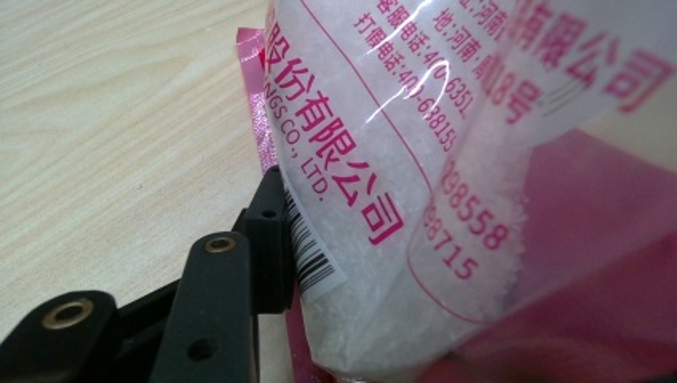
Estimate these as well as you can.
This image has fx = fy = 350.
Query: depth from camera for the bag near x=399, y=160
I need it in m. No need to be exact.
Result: 0.07 m
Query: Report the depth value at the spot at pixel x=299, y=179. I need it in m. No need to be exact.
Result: 0.08 m
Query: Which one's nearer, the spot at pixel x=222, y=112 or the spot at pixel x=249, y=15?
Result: the spot at pixel x=222, y=112
